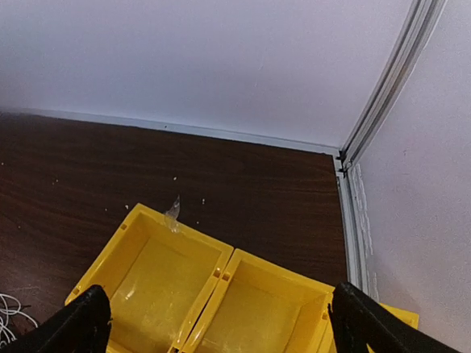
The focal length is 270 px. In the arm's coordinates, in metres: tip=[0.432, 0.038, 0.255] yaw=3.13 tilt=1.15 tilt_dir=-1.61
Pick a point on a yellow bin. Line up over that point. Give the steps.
Yellow bin: at (158, 276)
Where the gripper would land: (207, 342)
Error right in the image ~ -0.063 m
Error up in the image ~ 0.082 m
Image right, in the arm's axes = (cos(yaw), sin(yaw)) = (cos(3.13), sin(3.13)) = (-1.000, 0.012)
Image up, in the arm's axes = (-sin(yaw), cos(yaw)) = (-0.012, -1.000)
Move = error right * image right + error up * image up = -0.063 * (-1.000, 0.012) + 0.082 * (-0.012, -1.000) = (0.062, -0.083) m
Target = tip + move = (0.432, 0.038) + (0.062, -0.083) = (0.494, -0.045) m
Distance to move = sqrt(0.062**2 + (-0.083)**2) = 0.104 m
Lined up before moving (within 0.02 m)? 0.104 >= 0.02, so no
